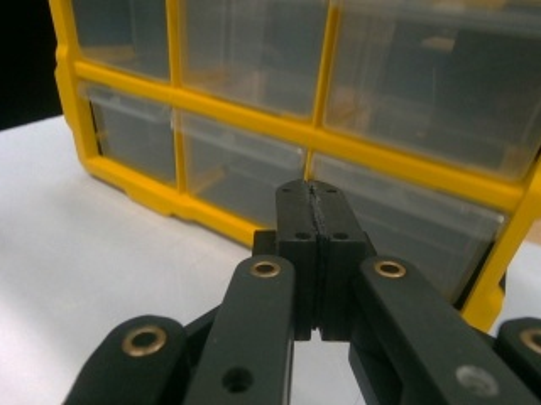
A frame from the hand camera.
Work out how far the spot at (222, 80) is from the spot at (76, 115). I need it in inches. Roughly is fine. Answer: approximately 7 inches
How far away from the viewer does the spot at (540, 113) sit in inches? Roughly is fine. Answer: approximately 7 inches
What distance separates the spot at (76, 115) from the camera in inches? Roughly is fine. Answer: approximately 14 inches
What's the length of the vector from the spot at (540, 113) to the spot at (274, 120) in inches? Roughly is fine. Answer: approximately 6 inches
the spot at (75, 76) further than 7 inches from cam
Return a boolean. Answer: true
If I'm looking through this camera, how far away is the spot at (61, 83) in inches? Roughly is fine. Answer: approximately 14 inches
